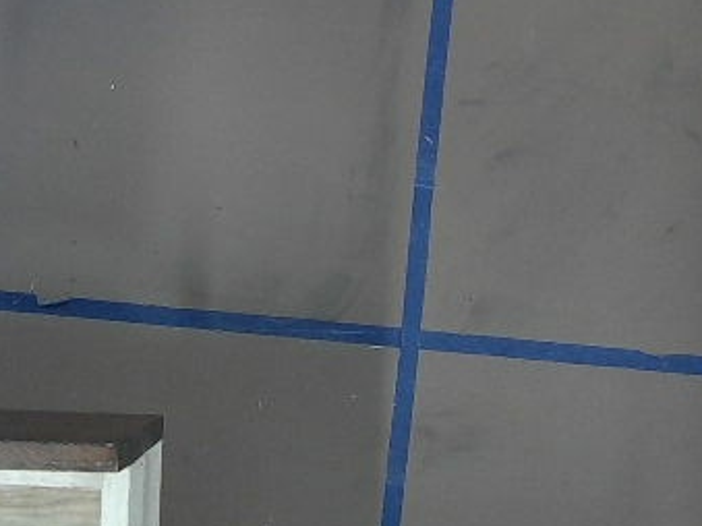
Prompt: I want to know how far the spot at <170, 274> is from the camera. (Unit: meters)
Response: about 0.481 m

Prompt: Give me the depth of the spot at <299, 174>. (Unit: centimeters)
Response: about 48.2 cm

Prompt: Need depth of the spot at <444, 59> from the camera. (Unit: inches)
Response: about 19.0 in

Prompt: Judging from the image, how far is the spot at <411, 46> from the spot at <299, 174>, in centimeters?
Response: about 8.4 cm

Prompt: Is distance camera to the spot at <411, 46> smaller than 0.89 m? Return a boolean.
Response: true

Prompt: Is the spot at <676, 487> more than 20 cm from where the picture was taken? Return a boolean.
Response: true

